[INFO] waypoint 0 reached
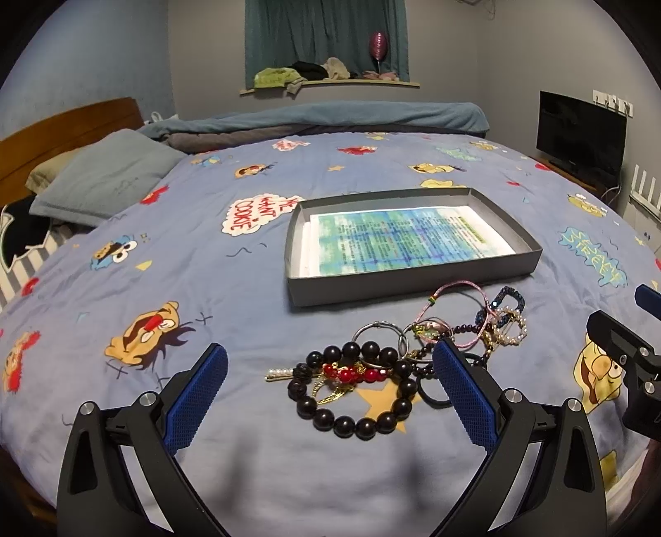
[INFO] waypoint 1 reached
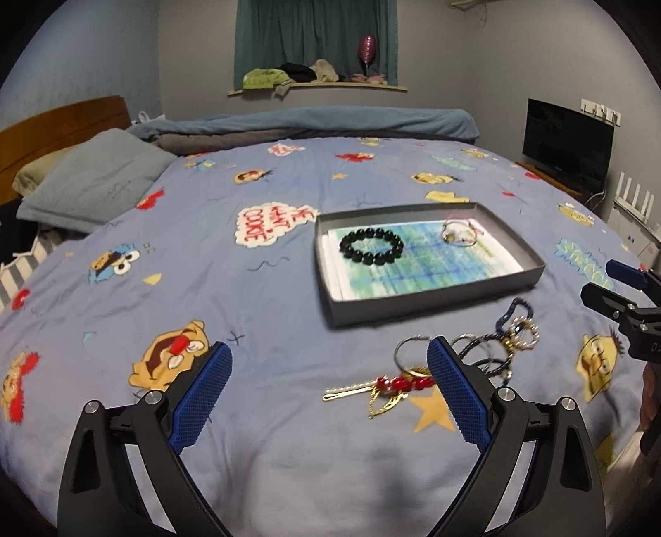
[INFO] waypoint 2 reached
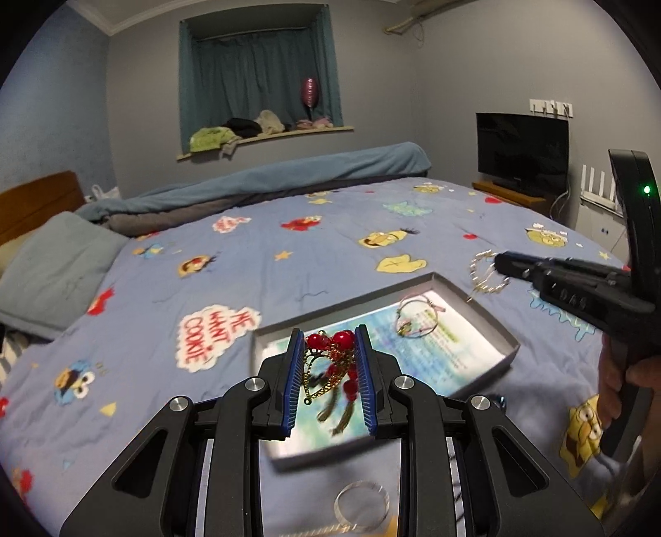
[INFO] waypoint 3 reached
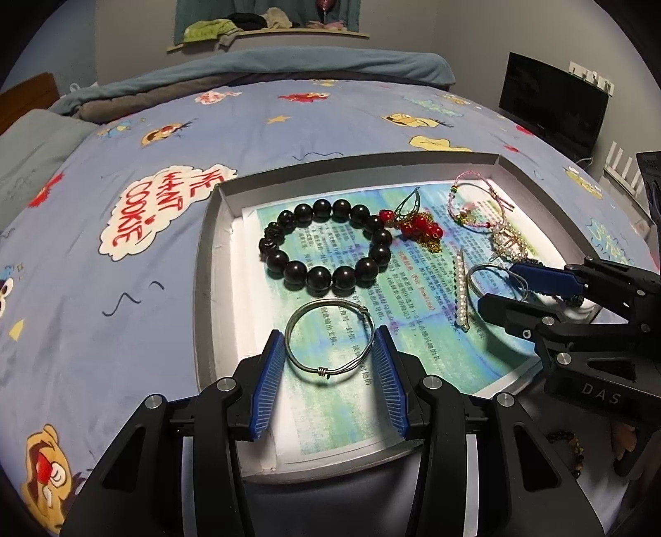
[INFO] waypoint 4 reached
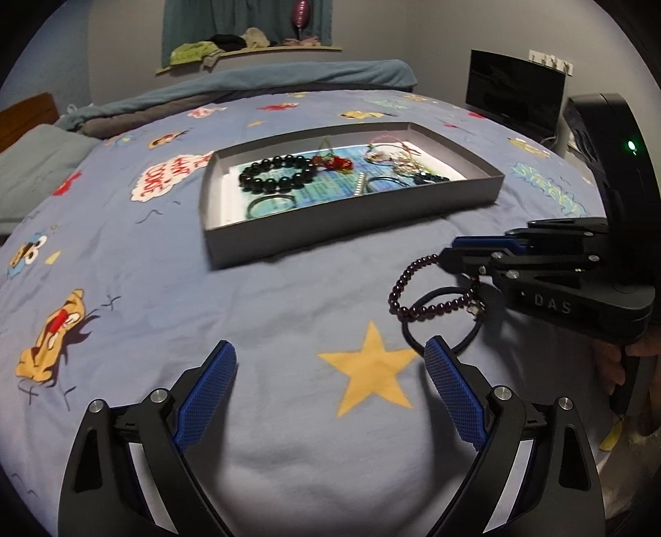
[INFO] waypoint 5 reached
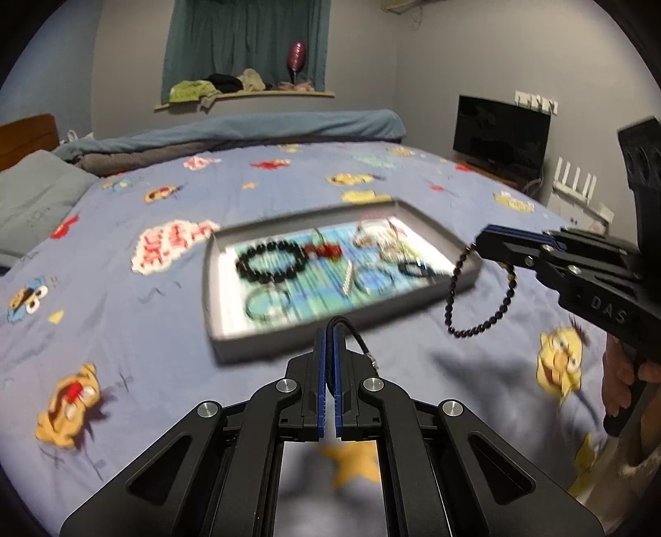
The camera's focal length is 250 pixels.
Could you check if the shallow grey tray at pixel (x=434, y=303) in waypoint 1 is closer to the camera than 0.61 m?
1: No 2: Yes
2: Yes

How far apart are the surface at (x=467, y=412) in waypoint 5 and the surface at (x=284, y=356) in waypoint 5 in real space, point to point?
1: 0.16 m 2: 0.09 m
1: 0.16 m

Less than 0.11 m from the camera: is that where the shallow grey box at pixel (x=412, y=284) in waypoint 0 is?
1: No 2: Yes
1: No

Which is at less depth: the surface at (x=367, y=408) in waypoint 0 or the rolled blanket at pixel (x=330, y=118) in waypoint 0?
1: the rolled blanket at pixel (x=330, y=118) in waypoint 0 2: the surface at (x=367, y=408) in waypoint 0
2: the surface at (x=367, y=408) in waypoint 0

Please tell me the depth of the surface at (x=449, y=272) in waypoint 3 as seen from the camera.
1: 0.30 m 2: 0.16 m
2: 0.16 m

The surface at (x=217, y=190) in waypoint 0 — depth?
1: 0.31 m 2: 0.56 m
2: 0.56 m

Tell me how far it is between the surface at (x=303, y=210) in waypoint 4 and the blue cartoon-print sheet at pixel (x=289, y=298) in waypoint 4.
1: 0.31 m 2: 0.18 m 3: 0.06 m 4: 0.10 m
3: 0.06 m

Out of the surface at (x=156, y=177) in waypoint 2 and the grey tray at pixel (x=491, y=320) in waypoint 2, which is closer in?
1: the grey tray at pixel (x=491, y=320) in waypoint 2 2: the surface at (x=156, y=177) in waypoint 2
1: the grey tray at pixel (x=491, y=320) in waypoint 2

